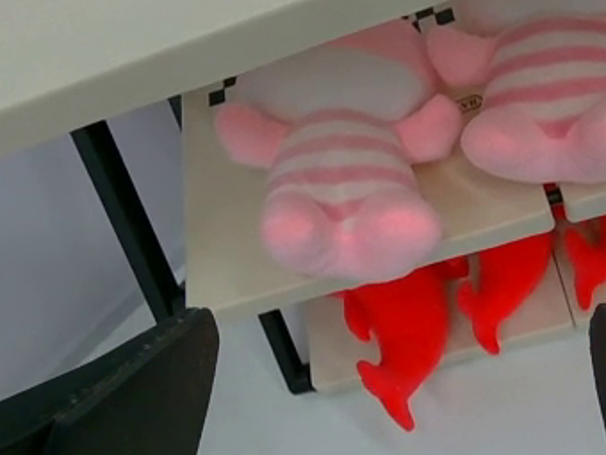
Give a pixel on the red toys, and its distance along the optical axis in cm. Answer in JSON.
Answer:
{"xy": [405, 323], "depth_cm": 54.4}

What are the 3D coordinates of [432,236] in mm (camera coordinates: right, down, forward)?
(64, 4, 341)

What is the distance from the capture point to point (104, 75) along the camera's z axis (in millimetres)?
247

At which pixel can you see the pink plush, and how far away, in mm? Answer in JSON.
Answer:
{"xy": [343, 170], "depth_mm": 362}

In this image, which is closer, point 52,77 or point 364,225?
point 52,77

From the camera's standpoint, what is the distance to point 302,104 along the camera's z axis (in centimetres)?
38.7

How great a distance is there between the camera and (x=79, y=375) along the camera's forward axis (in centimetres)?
10.9

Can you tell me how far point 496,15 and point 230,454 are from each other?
0.46 m

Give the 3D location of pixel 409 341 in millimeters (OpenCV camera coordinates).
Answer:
(84, 90, 541)

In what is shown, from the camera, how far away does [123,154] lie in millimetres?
626

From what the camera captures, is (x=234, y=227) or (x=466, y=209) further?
(x=234, y=227)

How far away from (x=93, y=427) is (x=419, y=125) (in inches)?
12.28

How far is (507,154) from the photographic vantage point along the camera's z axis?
331 millimetres

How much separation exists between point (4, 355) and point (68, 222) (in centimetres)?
16.4

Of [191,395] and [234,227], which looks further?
[234,227]

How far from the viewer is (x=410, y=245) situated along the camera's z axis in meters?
0.34

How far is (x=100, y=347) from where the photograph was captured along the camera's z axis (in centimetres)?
76.1

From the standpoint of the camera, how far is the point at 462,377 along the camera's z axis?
0.58m

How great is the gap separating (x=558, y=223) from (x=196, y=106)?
289 mm
